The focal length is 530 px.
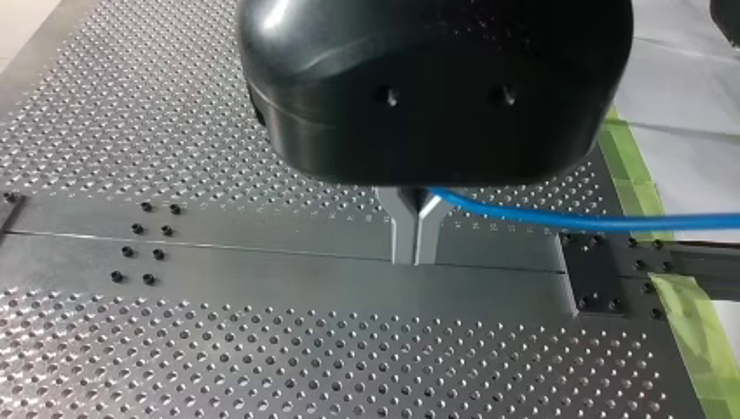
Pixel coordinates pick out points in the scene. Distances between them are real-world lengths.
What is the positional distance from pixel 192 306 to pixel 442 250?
25.5cm

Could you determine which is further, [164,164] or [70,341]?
[164,164]

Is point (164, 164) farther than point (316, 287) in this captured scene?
Yes

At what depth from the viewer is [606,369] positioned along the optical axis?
19.20 inches

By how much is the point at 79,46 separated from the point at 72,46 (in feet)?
0.034

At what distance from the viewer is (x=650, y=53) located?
0.862 meters

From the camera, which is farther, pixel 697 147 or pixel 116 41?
pixel 116 41

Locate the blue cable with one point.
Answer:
[559,217]

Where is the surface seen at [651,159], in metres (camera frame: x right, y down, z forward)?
(0.353, -0.085, 0.682)

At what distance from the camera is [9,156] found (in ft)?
1.975

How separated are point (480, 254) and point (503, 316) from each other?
7.6cm

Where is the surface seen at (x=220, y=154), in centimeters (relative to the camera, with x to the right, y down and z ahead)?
(-18.4, -8.5, 63.0)

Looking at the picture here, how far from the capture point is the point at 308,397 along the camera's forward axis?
45.0cm

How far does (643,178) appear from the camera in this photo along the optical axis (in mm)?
657

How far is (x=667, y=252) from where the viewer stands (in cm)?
58.2

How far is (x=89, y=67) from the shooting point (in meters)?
0.717

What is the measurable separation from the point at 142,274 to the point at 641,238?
0.528 metres

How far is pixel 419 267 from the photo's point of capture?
0.544 m
